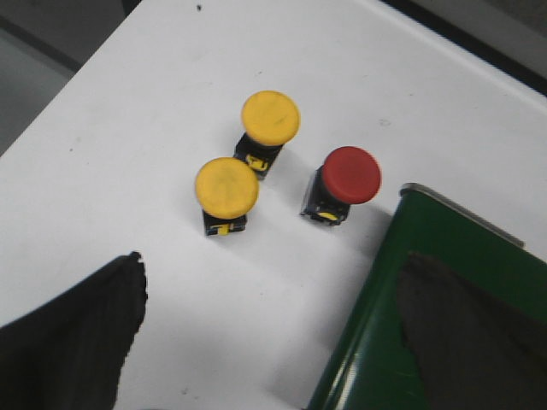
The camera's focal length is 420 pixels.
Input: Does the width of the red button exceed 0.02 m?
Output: Yes.
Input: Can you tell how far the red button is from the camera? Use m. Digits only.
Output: 0.262
